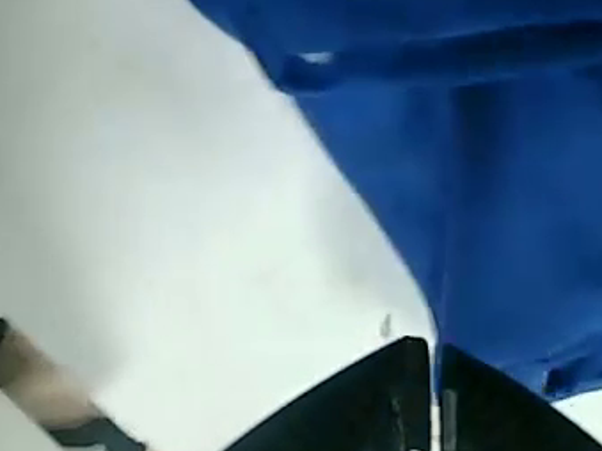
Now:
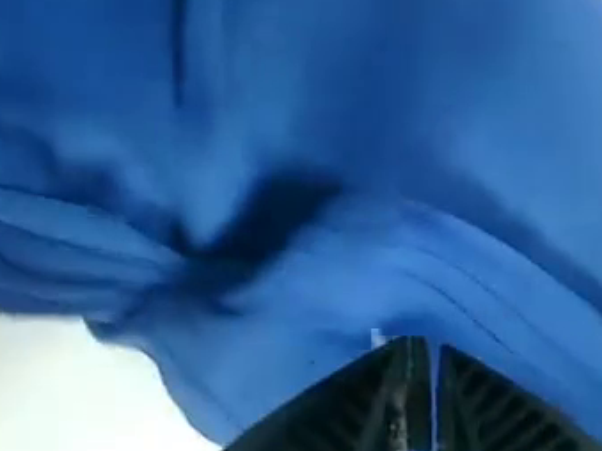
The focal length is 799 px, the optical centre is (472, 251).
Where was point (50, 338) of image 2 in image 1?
out of view
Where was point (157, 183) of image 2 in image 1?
out of view
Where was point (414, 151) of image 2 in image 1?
out of view
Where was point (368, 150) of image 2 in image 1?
out of view
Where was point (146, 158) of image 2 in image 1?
out of view
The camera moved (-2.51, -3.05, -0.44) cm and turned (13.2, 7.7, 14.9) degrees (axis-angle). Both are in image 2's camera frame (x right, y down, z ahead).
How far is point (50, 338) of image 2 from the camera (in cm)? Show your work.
Match in image 1: out of view, so can't triangulate
Depth: about 16.4 cm
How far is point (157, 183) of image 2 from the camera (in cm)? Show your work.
Match in image 1: out of view, so can't triangulate
Depth: about 14.6 cm
